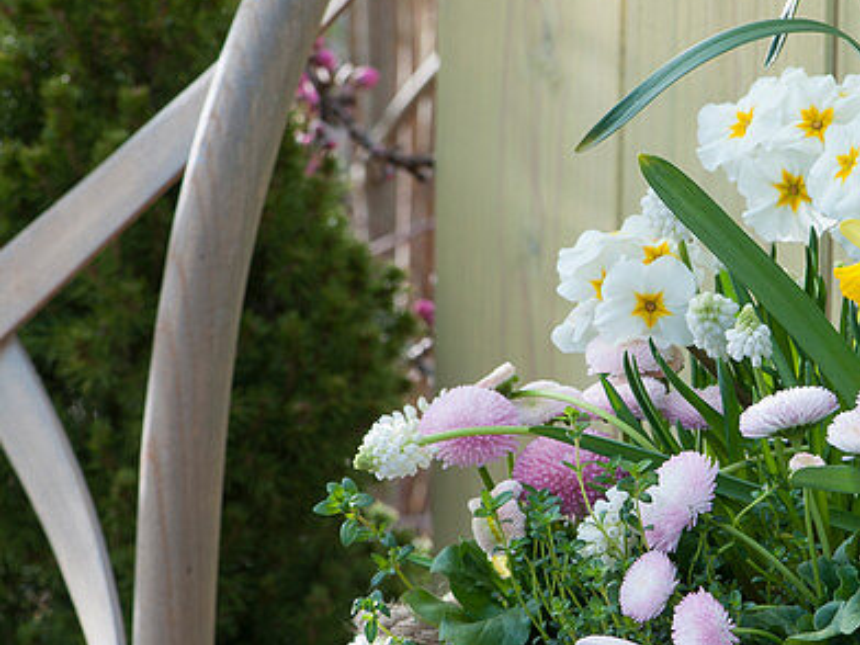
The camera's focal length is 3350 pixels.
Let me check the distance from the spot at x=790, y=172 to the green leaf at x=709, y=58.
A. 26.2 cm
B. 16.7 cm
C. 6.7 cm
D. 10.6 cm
D.
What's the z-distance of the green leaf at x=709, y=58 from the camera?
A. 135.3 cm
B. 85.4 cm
A.
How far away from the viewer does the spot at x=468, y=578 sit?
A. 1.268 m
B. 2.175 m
A.
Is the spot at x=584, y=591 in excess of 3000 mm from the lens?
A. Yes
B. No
B.
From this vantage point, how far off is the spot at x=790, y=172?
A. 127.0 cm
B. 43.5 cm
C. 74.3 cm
A.
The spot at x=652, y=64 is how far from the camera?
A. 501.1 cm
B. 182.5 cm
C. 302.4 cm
B.
